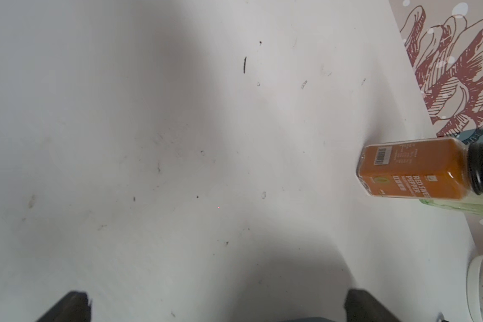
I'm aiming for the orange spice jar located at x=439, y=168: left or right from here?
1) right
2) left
1

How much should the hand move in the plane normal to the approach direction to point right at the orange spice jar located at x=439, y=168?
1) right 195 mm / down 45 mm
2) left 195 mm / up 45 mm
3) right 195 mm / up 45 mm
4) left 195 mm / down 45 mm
1

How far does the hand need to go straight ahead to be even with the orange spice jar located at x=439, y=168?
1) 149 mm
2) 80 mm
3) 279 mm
1

